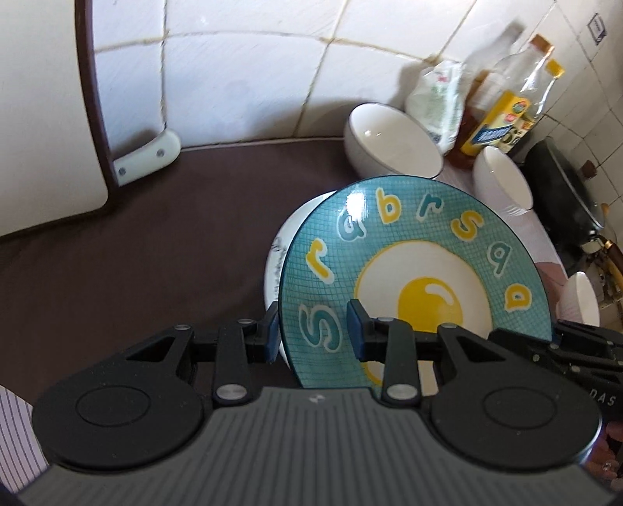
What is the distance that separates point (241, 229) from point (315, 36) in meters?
0.193

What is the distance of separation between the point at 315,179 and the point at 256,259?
115 mm

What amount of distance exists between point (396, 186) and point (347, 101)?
17.5 centimetres

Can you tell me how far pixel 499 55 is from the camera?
0.289 meters

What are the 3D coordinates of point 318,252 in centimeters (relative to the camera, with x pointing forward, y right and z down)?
(16.3, 0.3, 0.6)

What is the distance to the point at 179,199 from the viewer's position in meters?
0.244

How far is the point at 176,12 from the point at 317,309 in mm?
234

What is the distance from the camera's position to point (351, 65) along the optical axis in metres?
0.266

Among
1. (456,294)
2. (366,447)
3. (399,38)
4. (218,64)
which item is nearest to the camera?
(366,447)

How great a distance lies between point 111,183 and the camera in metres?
0.197

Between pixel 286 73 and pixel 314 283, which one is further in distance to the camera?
pixel 286 73

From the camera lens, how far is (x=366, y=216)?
185mm

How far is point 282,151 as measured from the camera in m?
0.309

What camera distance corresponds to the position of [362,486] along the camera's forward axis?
34mm

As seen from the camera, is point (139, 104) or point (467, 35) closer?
point (139, 104)

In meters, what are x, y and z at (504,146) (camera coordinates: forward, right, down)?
(0.410, 0.336, -0.170)

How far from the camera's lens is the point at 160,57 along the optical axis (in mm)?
179

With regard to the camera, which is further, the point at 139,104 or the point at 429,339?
the point at 139,104

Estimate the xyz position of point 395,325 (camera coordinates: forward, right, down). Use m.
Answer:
(0.096, 0.029, 0.029)

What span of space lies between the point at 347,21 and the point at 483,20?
0.190 metres

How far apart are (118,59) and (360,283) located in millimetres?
253

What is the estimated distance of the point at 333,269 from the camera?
166 millimetres

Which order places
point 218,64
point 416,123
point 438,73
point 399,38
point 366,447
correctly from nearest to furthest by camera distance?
point 366,447
point 218,64
point 399,38
point 438,73
point 416,123
